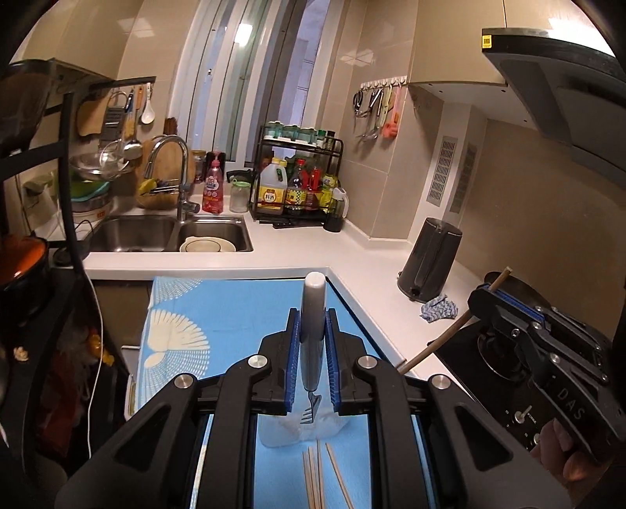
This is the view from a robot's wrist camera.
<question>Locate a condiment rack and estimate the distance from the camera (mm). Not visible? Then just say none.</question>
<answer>(301, 187), 1068 millimetres</answer>
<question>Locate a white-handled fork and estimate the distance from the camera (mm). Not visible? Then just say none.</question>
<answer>(313, 309), 102 millimetres</answer>
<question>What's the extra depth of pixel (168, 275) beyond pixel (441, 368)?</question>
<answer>139 millimetres</answer>
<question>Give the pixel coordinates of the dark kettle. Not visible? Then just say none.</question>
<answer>(430, 258)</answer>
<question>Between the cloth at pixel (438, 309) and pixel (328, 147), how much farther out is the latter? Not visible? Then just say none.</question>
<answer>452 millimetres</answer>
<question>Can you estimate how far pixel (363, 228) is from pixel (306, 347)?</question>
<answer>916 millimetres</answer>
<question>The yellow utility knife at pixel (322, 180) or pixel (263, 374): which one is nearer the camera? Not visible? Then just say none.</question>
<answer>none</answer>
